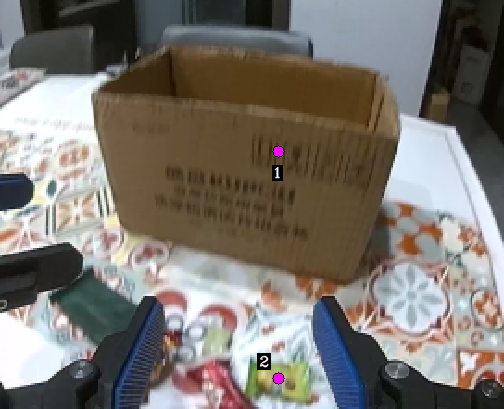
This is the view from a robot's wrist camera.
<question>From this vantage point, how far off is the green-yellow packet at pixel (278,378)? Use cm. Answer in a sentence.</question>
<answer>In camera coordinates, the green-yellow packet at pixel (278,378) has a depth of 21.5cm.</answer>
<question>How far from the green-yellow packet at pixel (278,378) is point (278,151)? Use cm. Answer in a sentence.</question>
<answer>From point (278,151) to the green-yellow packet at pixel (278,378) it is 15.6cm.</answer>
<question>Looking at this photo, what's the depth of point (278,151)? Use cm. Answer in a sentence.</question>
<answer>The z-distance from the camera to point (278,151) is 22.4cm.</answer>
